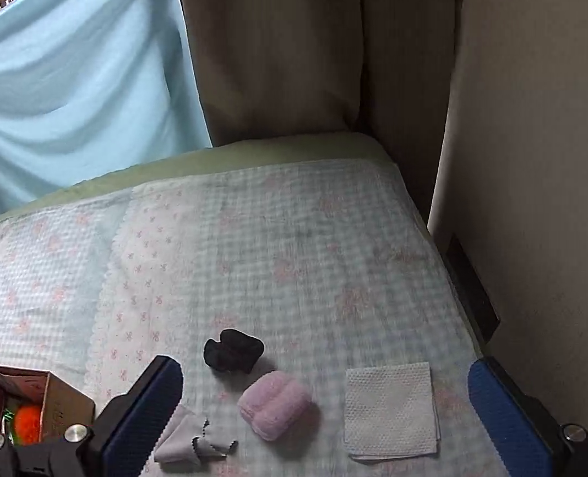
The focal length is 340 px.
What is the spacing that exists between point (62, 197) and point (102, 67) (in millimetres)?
386

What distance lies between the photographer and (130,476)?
0.065 meters

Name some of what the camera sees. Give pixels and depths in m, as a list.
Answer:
- bedspread (323, 273): 0.468 m

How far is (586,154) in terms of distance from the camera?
291mm

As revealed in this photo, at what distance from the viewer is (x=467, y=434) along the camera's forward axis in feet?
0.915

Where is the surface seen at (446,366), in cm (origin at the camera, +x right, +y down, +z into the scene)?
(17.4, 14.5, 33.9)

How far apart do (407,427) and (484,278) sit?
425mm

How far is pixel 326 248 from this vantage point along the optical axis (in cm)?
50.0

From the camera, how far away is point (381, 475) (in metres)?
0.273

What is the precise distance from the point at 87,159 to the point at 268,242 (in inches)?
33.17

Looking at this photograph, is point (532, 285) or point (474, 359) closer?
point (474, 359)

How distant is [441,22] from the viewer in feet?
1.707

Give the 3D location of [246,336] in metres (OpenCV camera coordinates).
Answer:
(-0.055, 0.111, 0.373)

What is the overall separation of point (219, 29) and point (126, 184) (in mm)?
397

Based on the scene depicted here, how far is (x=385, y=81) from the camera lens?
65.2 cm

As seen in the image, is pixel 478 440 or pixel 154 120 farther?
pixel 154 120

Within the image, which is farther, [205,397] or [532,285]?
[532,285]

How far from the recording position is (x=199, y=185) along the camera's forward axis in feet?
2.134
